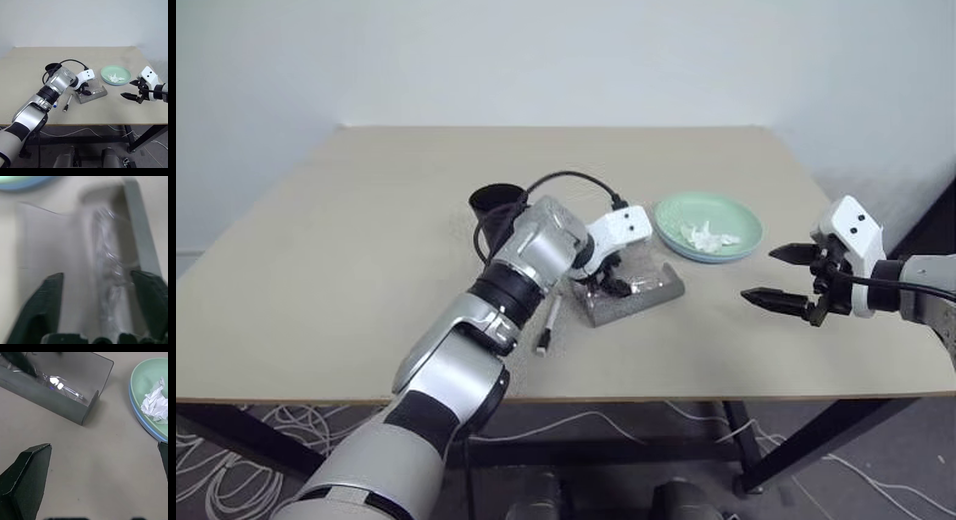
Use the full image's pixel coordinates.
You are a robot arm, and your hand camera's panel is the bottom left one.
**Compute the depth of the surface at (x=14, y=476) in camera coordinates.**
I'd say 6.3 cm.

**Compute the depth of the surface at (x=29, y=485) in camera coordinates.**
I'd say 6.9 cm.

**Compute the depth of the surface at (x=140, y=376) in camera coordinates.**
I'd say 22.3 cm.

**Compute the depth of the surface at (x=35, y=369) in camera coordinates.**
I'd say 18.0 cm.

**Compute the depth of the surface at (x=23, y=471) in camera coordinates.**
I'd say 6.5 cm.

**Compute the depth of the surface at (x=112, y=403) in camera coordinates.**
I'd say 20.4 cm.

